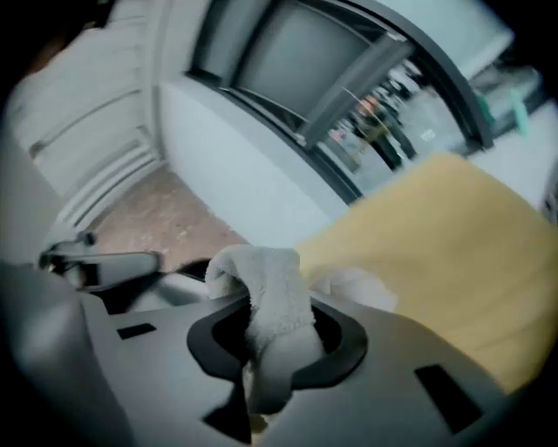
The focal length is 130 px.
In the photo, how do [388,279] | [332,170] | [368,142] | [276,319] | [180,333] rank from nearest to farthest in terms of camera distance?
[180,333] → [276,319] → [388,279] → [332,170] → [368,142]

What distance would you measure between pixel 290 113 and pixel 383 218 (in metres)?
1.089

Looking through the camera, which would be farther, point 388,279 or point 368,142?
point 368,142

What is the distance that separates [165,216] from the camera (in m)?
1.248

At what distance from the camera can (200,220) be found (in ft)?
4.657

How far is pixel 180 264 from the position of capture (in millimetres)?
1174

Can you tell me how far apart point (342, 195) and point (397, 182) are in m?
0.594

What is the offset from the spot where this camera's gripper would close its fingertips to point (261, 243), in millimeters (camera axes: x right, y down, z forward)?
(-188, 144, 1276)

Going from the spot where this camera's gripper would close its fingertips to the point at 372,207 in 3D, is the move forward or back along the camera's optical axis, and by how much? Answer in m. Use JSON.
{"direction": "forward", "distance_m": 0.179}

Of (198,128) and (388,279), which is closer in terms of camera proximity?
(388,279)

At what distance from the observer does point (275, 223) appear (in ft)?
3.291

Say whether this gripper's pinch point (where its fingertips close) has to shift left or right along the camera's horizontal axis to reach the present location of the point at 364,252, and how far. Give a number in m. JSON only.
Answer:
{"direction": "right", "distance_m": 0.161}

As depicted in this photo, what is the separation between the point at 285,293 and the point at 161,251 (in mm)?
1654

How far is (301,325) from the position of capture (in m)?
0.063

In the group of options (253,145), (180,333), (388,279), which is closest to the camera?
(180,333)

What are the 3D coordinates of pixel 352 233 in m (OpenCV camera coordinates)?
(0.171, 0.021, 0.287)

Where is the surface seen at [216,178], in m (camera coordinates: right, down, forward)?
(-0.533, -0.390, 1.028)

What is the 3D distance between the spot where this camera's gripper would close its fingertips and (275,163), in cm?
67.4

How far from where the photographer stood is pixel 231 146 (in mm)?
723

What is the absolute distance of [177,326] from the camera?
4.6 cm

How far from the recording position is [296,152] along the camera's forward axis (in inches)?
31.10

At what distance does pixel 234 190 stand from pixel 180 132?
0.782 m

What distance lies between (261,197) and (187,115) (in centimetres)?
89.1

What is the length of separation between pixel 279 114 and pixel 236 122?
327mm

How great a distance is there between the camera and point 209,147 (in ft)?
2.721

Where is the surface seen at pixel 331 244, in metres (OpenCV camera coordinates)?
(0.139, 0.054, 0.336)

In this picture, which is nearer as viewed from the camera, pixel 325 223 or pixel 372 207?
pixel 372 207
